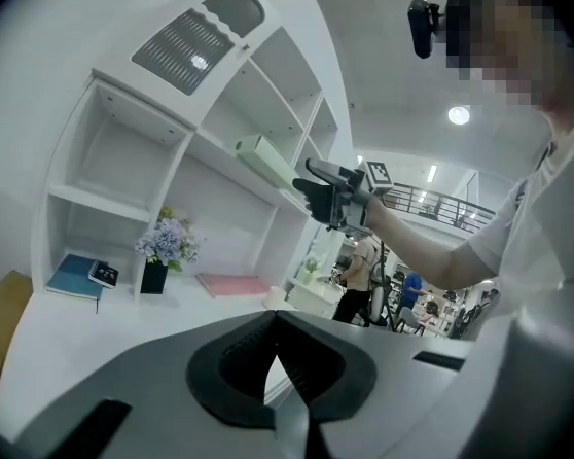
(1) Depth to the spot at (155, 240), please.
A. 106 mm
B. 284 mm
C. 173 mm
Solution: B
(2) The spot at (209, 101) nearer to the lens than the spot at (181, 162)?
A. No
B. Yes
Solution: B
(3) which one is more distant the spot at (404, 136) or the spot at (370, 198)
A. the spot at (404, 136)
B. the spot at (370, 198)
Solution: A
